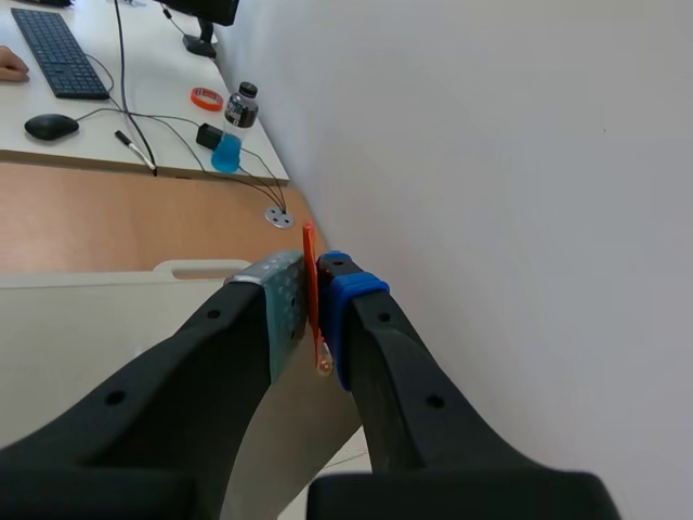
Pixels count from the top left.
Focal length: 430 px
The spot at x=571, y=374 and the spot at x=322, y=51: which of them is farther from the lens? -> The spot at x=322, y=51.
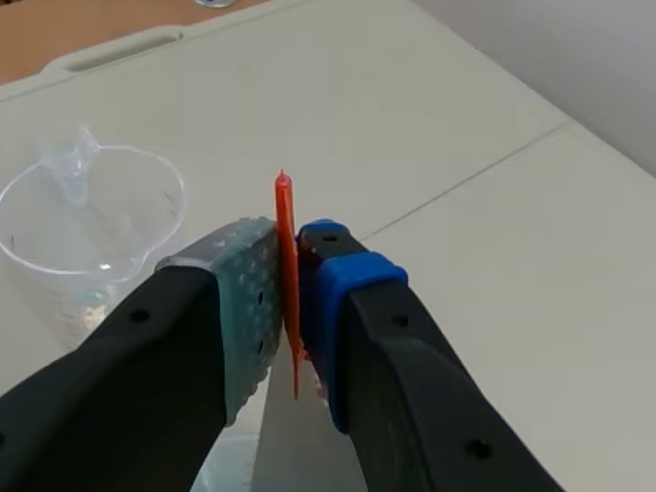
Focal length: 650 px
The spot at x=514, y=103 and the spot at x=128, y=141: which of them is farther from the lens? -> The spot at x=514, y=103.
